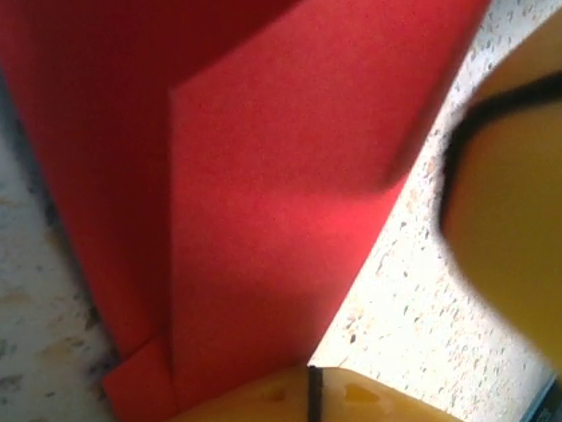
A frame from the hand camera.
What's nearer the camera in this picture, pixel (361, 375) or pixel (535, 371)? pixel (361, 375)
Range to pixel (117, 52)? roughly 1.7 inches
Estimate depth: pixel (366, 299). roughly 4.2 inches
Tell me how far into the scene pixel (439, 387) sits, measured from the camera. roughly 6.4 inches
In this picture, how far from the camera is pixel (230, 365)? roughly 2.8 inches
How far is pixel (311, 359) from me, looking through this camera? roughly 3.8 inches
